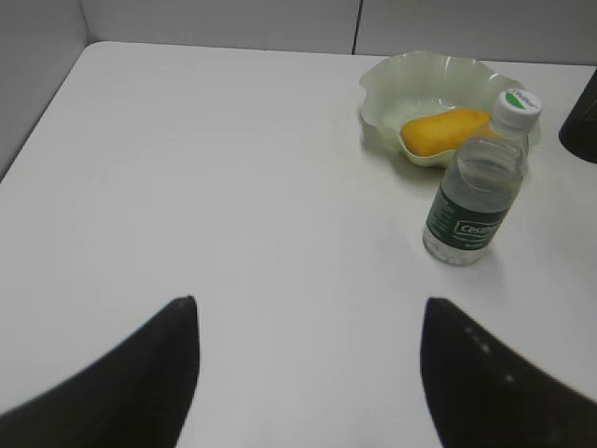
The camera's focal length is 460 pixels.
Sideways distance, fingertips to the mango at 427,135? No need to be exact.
To be in line with the mango at 427,135, the fingertips should slide 5 inches right.
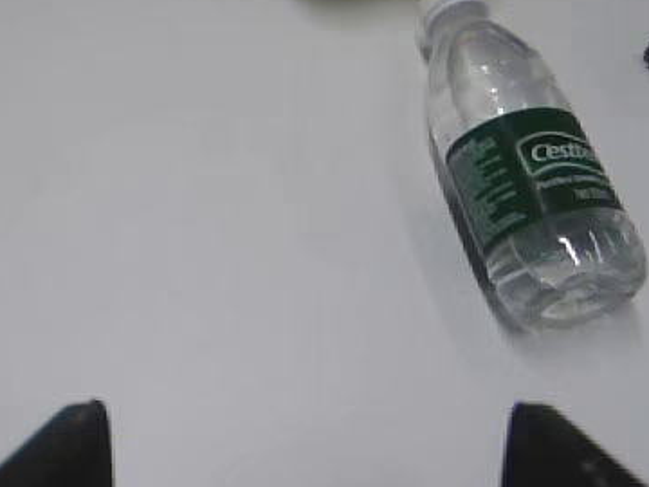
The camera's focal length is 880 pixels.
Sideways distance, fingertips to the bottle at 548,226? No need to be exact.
To be in line with the bottle at 548,226, the fingertips should slide 4 inches right.
